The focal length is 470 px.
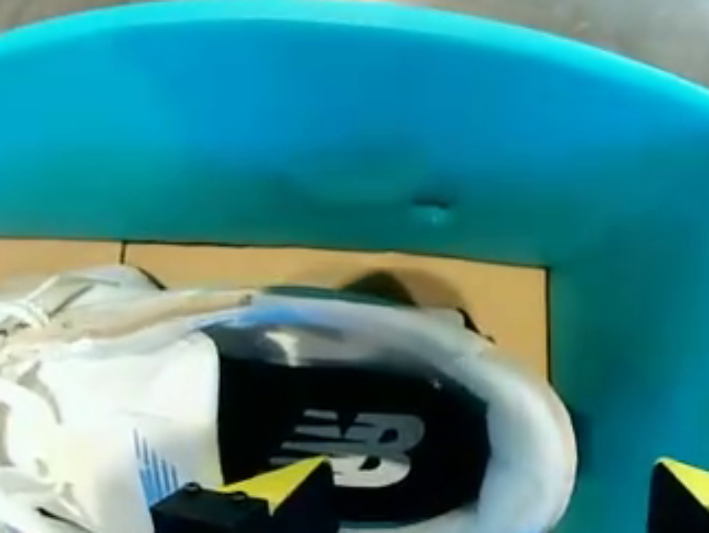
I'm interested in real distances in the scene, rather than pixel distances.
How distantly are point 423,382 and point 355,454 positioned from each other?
37 mm

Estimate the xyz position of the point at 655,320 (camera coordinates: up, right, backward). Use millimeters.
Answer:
(-17, 99, -129)

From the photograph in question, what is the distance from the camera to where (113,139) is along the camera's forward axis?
123 millimetres

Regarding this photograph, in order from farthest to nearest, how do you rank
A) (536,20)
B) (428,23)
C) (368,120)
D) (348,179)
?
(536,20), (348,179), (368,120), (428,23)

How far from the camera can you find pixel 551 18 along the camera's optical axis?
3.943 ft

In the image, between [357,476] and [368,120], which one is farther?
[357,476]

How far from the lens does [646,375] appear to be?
0.432 feet

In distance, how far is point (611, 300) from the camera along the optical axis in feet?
0.519

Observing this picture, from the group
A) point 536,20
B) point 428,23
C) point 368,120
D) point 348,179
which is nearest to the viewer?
point 428,23

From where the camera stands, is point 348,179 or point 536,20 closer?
point 348,179

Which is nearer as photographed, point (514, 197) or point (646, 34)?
point (514, 197)

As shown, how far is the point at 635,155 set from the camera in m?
0.114

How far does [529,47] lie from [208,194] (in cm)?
11.6

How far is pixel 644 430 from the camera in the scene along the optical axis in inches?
5.12

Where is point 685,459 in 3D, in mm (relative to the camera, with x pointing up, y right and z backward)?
(-60, 98, -106)

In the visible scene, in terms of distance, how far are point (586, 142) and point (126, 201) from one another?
162 millimetres

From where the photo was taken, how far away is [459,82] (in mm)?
99

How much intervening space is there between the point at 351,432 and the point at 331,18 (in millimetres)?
132

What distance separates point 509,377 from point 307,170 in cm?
8.7

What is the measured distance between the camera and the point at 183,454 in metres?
0.104

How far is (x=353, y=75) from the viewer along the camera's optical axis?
0.327 feet

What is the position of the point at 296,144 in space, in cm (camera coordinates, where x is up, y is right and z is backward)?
(3.4, -1.8, -12.8)

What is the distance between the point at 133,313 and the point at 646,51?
166.6 cm
